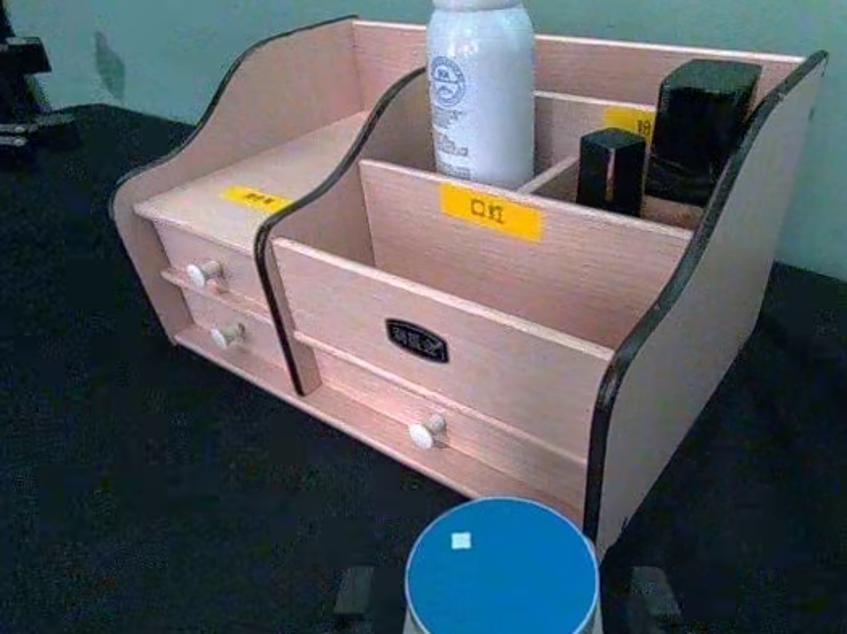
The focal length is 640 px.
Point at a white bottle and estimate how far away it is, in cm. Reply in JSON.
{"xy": [479, 39], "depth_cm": 23.9}
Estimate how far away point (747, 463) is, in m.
0.273
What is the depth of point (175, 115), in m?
0.724
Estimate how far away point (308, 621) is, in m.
0.230
